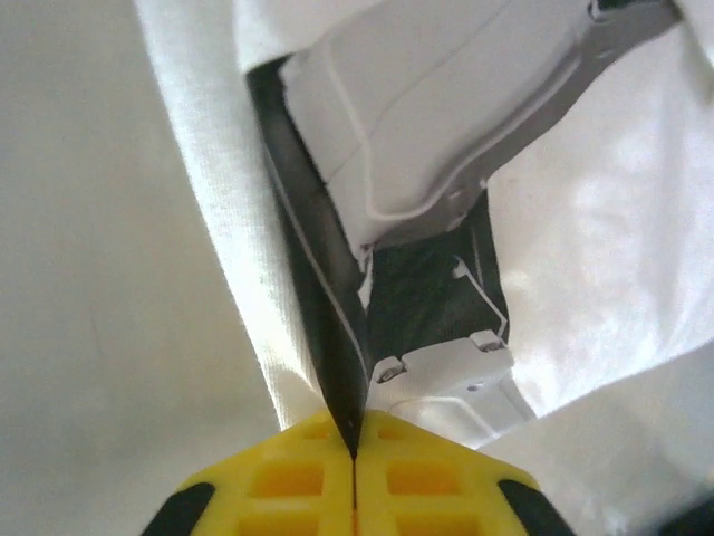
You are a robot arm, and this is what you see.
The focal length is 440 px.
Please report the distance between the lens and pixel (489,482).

6.3 centimetres.

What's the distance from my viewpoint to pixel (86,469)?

8.4 centimetres.

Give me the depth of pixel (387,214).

10.6 centimetres.

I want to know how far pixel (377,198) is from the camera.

10.4 centimetres.

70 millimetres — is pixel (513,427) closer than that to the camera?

No.

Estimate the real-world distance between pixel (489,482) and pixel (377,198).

6.4 centimetres.

